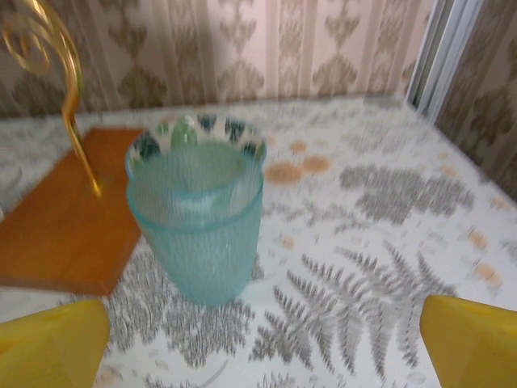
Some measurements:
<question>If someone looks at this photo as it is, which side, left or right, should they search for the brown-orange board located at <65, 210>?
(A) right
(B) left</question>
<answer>(B)</answer>
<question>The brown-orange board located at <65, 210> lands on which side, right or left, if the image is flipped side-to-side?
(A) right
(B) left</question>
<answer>(A)</answer>
